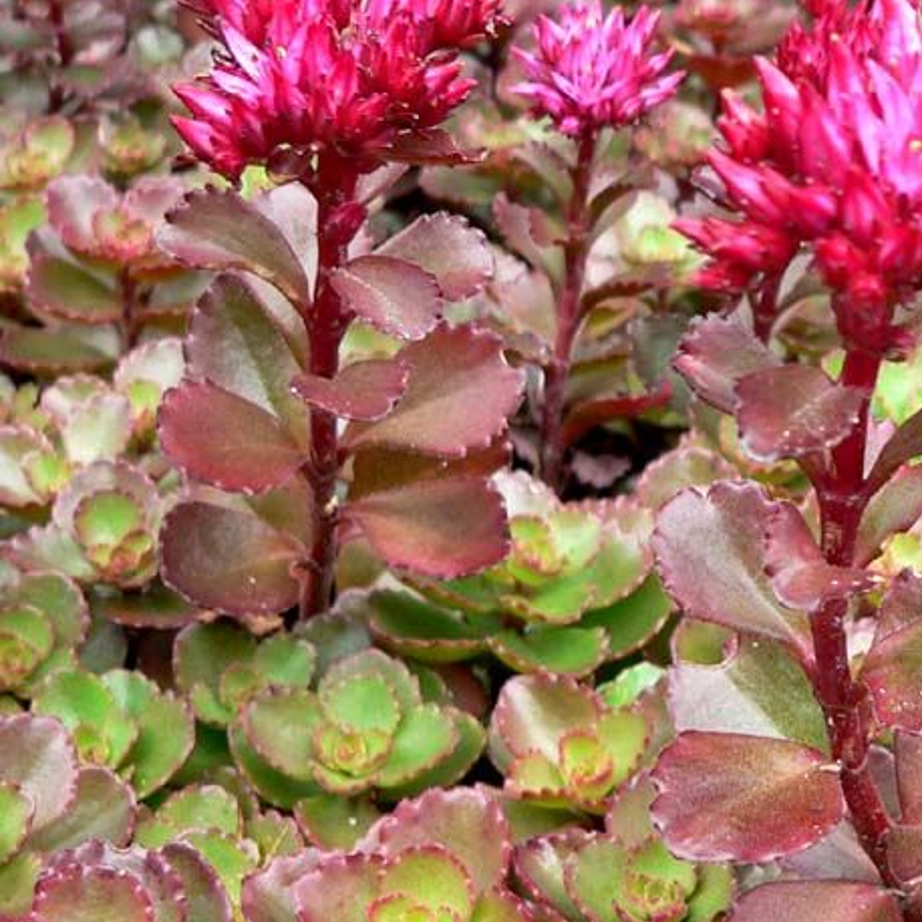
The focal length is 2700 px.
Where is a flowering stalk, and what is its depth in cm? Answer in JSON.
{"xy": [331, 145], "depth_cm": 29.9}
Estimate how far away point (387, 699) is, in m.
0.33
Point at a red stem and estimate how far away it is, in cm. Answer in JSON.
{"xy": [836, 612], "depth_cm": 28.1}
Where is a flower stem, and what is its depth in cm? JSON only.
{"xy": [327, 363], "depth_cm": 32.0}
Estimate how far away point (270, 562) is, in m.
0.34
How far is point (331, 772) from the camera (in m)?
0.33
